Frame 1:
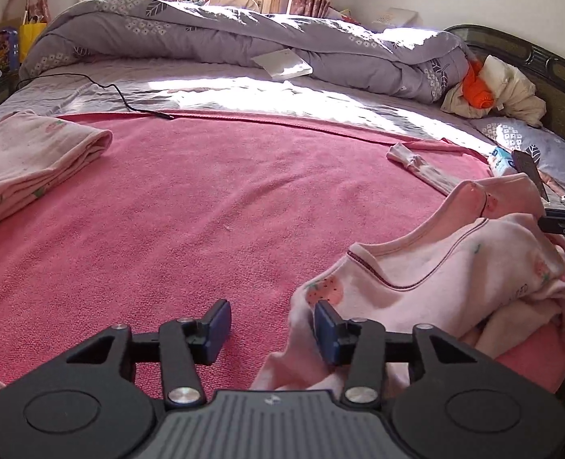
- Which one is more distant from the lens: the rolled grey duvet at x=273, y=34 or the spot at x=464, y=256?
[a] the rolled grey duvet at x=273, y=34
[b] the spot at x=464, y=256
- a
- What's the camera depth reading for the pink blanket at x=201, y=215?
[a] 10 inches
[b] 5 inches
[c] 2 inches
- a
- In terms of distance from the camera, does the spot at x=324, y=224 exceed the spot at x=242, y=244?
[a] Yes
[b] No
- a
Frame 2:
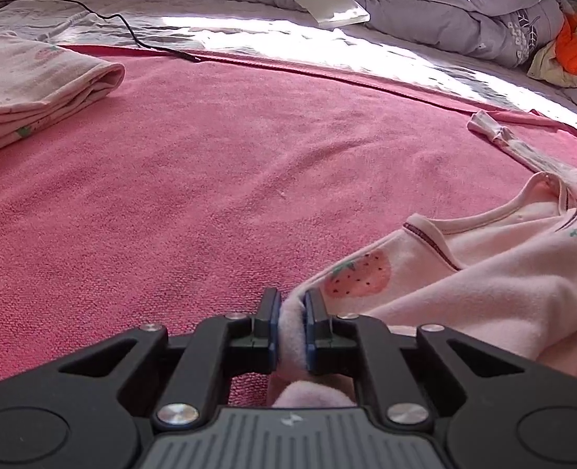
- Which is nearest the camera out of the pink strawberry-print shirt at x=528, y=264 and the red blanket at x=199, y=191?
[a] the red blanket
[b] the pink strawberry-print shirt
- b
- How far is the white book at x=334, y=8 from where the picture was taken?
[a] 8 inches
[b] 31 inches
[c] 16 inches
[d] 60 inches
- b
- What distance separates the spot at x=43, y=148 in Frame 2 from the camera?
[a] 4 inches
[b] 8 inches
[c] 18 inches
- b
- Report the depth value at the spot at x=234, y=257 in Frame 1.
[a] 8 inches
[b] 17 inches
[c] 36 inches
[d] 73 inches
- a
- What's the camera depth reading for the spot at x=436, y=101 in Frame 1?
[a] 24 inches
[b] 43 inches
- b
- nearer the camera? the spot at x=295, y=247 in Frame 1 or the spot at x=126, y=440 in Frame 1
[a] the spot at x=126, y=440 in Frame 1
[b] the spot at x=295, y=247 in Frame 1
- a
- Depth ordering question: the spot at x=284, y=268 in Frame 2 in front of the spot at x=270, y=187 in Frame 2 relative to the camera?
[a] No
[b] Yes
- b
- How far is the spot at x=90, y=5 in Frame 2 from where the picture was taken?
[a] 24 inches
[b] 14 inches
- a
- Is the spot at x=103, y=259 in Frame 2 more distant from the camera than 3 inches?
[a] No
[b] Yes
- b
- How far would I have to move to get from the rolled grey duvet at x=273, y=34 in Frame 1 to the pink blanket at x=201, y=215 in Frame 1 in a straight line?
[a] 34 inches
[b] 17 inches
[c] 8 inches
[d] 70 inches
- a
